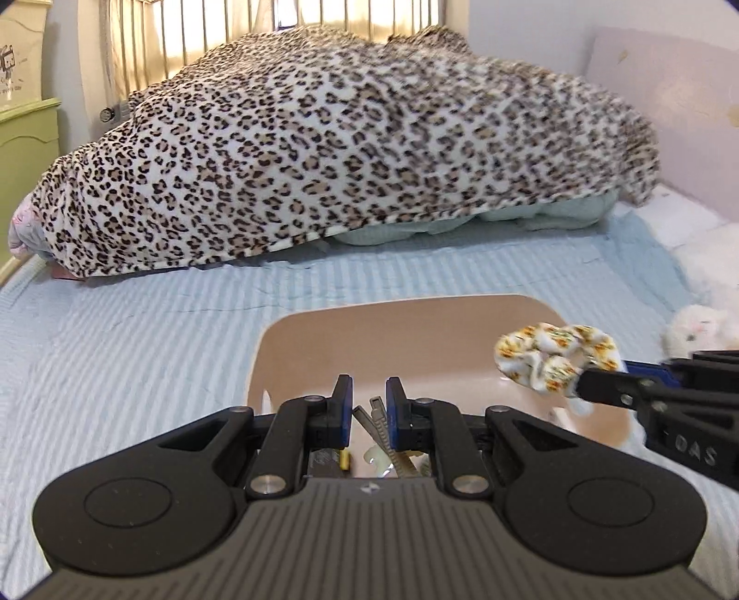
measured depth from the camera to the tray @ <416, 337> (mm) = 350
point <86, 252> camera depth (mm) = 489
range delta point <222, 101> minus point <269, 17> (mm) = -707
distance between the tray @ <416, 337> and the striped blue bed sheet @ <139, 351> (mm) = 381
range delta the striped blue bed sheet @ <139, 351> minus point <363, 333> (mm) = 70
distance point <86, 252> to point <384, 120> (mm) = 598
